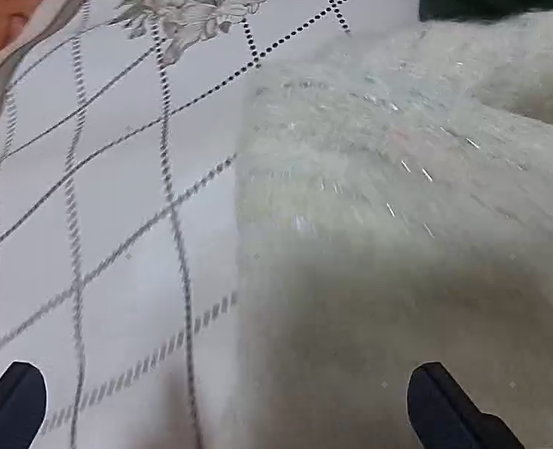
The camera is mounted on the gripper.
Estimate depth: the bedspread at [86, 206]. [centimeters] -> 21.4
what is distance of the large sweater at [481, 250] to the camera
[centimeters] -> 15.2
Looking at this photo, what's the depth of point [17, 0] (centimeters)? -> 30.7
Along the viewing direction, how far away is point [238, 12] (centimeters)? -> 25.7
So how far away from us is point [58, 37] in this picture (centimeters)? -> 27.9
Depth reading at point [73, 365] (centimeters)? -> 17.9
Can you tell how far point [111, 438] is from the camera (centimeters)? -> 16.1
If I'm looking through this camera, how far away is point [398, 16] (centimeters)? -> 23.5
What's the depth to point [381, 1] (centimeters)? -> 24.3
